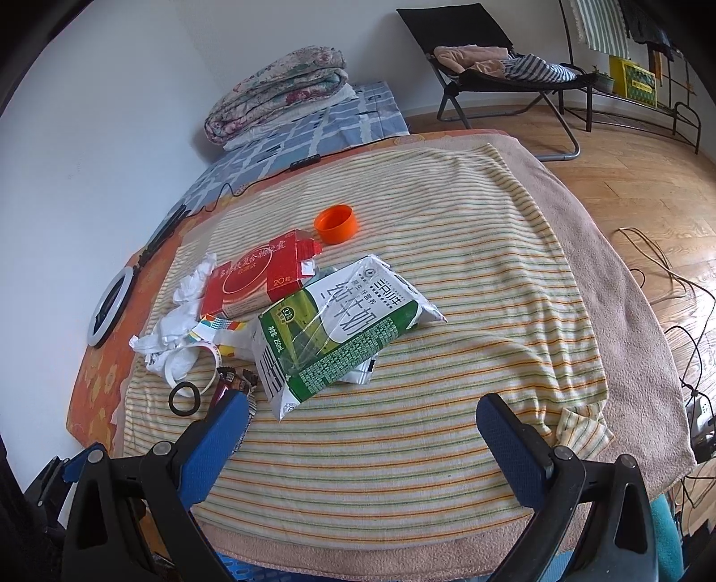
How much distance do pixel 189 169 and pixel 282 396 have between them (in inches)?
54.58

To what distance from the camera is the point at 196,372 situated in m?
0.261

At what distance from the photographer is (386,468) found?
0.162m

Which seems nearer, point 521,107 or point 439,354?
point 439,354

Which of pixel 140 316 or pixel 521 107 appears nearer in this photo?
pixel 140 316

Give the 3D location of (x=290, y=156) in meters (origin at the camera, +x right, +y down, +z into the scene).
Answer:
(-0.193, -0.424, 0.655)

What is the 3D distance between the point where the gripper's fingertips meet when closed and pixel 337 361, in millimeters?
52

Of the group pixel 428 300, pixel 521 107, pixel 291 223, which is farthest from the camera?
pixel 521 107

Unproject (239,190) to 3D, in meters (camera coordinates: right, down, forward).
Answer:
(-0.284, -0.284, 0.558)

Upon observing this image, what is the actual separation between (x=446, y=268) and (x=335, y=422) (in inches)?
6.30

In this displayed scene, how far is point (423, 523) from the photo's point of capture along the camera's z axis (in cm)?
13.2

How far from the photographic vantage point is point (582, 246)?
0.675 feet

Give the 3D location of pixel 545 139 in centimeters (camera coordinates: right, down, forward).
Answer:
(86.5, -80.1, 88.3)

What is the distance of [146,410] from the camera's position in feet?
0.827

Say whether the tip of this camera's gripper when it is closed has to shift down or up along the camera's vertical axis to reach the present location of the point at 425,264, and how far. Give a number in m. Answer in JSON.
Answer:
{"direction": "up", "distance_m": 0.079}

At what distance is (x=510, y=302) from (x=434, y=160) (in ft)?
0.826

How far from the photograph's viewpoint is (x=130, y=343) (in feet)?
0.799

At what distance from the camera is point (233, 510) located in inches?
6.57

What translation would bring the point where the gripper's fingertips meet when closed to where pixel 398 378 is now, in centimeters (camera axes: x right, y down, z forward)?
(2.6, 1.3, 6.5)

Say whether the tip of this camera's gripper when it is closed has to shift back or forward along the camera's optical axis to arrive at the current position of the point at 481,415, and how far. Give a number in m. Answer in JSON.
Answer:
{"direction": "back", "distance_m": 0.030}

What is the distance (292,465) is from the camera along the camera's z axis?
18.0cm

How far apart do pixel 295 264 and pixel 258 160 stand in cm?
70.5

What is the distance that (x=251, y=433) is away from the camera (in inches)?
7.97

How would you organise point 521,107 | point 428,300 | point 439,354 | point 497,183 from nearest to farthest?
point 439,354 → point 428,300 → point 497,183 → point 521,107

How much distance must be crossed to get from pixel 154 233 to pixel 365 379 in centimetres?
107.1

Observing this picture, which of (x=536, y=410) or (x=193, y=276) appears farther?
(x=193, y=276)

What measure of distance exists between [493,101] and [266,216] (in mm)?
1709
